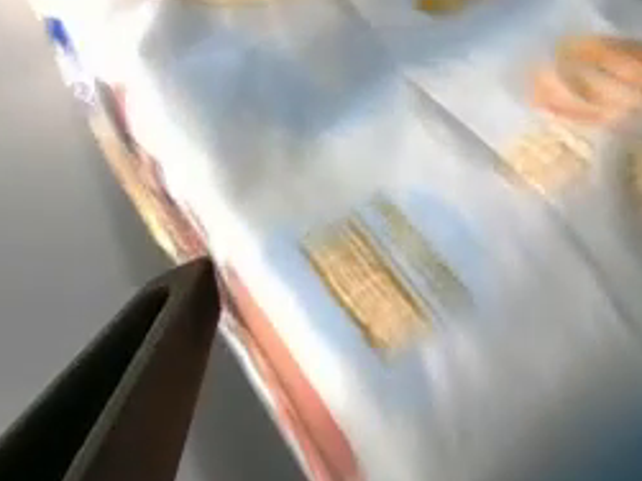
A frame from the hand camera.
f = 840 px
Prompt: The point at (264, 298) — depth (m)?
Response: 0.104 m

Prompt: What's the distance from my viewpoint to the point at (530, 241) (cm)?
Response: 9.8 cm

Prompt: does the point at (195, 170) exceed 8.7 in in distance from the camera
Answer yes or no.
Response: no

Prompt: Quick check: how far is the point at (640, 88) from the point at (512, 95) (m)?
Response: 0.017 m

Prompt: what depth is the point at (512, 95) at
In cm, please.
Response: 11.4 cm

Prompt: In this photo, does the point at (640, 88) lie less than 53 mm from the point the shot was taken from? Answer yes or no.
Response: no

